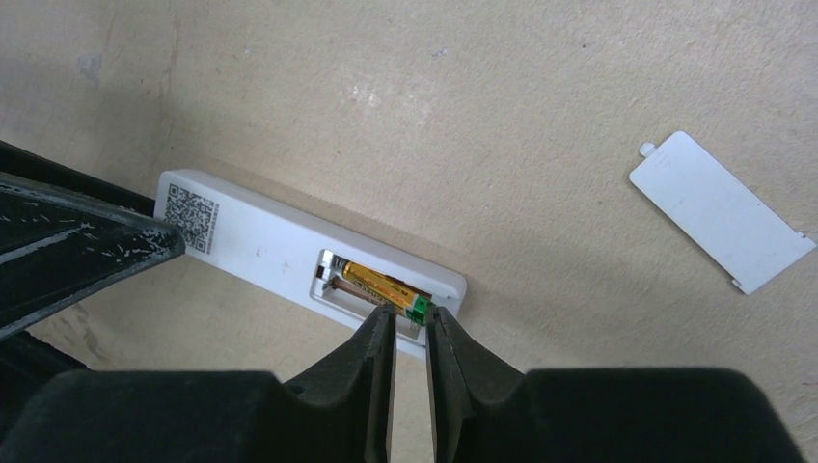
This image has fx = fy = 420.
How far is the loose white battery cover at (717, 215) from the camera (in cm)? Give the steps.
Real span ≈ 6.5 cm
Edge pixels: (639, 149), (782, 270)
Span in pixels = √((782 − 639)² + (270 − 149)²) = 187 px
Depth = focal length × real span ÷ span in pixels = 420 × 6.5 ÷ 187 = 14.6 cm
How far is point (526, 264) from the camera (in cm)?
17.3
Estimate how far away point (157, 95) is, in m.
0.210
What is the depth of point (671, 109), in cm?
14.9
